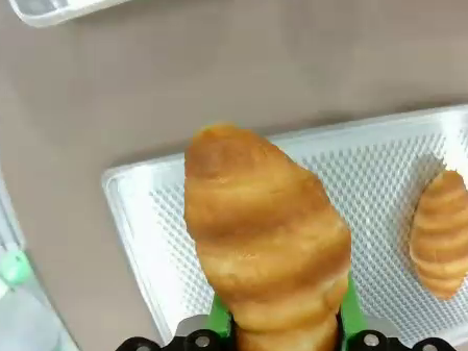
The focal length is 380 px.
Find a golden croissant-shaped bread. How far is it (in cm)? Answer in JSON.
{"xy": [267, 230], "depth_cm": 10.6}
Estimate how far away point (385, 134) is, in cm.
32.6
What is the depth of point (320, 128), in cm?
31.1
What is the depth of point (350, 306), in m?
0.120
